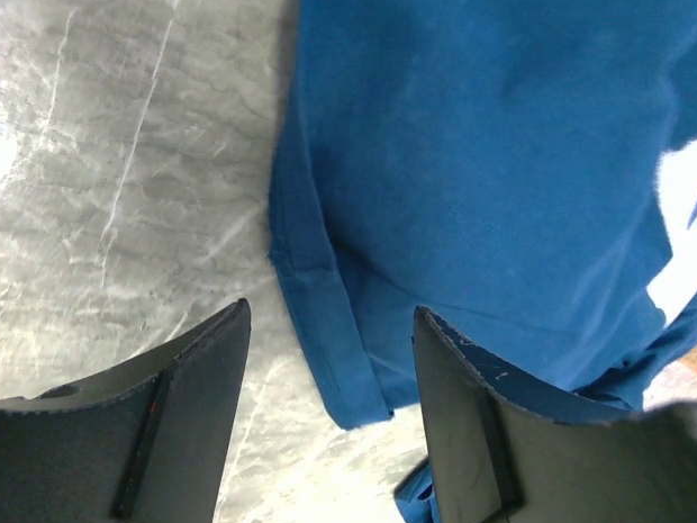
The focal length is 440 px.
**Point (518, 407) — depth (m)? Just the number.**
0.064

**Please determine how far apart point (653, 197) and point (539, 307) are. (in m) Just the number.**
0.095

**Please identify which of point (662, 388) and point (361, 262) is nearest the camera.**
point (361, 262)

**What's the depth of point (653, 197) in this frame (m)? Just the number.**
0.244

